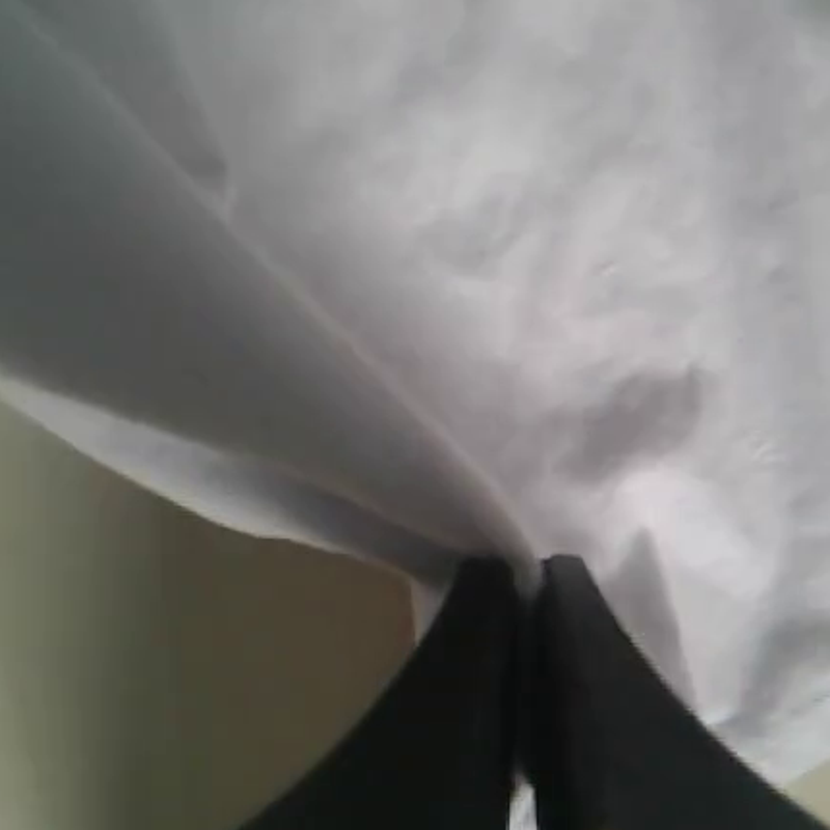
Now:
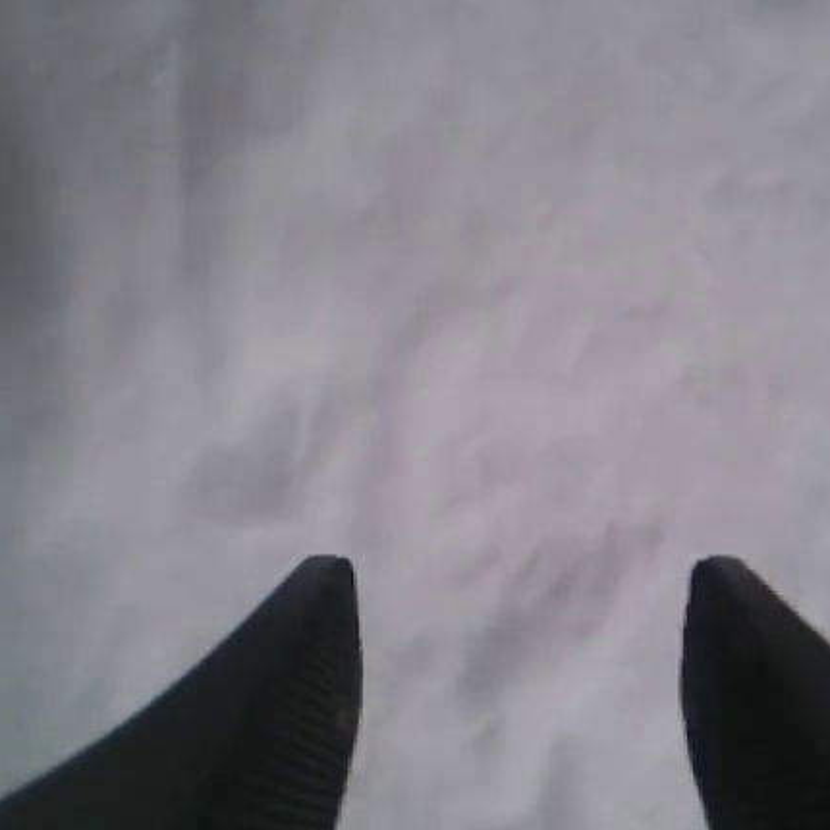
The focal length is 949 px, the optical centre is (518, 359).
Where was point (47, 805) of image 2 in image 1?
on the gripper
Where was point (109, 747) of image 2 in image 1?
on the gripper
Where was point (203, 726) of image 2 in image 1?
on the gripper
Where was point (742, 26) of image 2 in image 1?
[645, 433]
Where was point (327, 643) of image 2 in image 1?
on the gripper
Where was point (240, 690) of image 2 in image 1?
on the gripper
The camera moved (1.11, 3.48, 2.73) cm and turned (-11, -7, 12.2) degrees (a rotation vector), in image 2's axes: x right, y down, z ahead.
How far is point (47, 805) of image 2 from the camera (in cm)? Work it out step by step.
In image 1: it moves with the camera, so can't triangulate
Depth by eye ~ 6.7 cm
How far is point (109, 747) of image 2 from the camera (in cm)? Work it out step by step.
In image 1: it moves with the camera, so can't triangulate
Depth by eye ~ 7.5 cm
